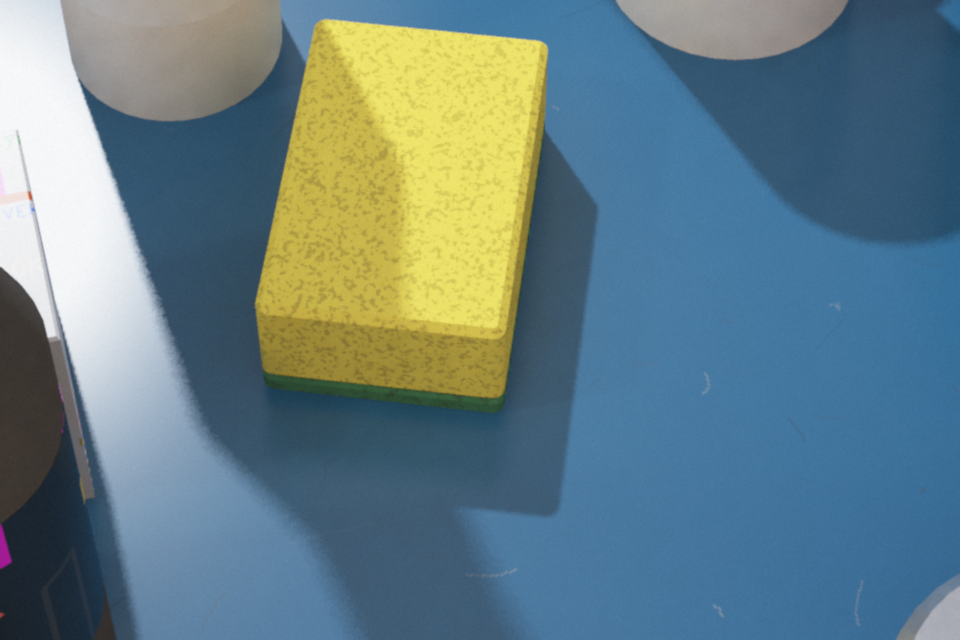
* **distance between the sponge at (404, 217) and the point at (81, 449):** 0.10 metres
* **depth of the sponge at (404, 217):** 0.69 metres
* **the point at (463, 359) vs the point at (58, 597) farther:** the point at (463, 359)
